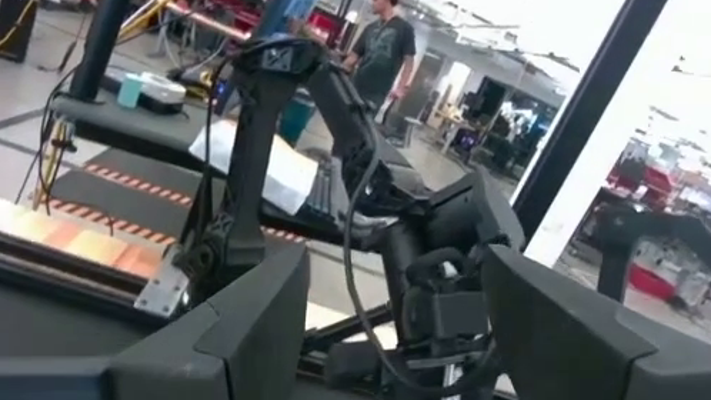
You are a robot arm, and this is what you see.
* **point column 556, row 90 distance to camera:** 505.1 centimetres
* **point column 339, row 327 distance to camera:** 66.4 centimetres
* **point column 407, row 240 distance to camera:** 43.0 centimetres
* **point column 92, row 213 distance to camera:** 228.2 centimetres
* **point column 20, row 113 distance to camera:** 296.0 centimetres
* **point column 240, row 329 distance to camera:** 6.6 centimetres
